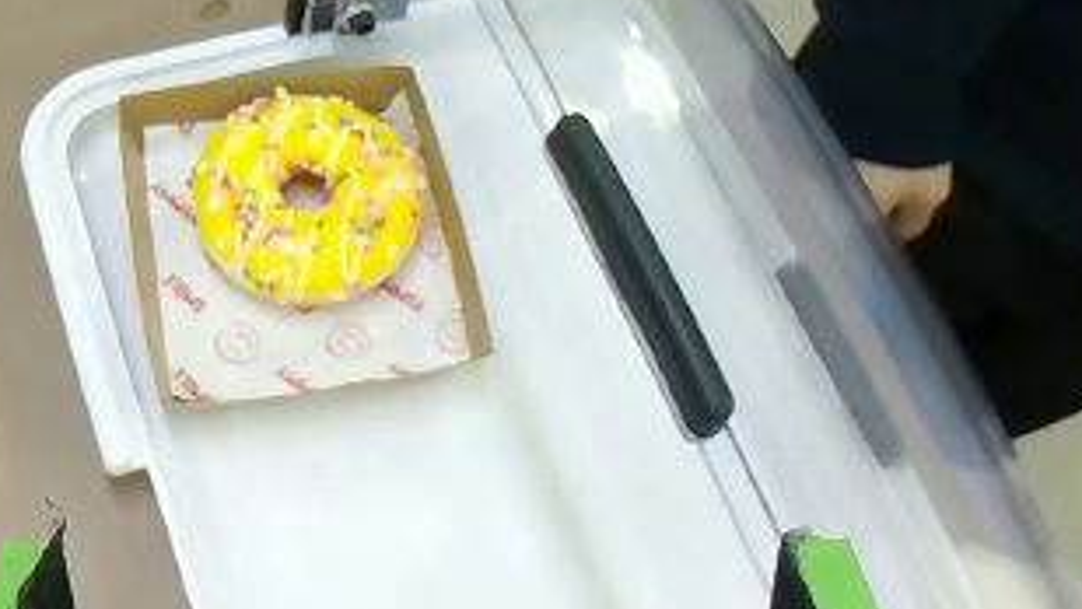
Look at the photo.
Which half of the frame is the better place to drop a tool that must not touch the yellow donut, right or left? right
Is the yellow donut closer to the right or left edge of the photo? left
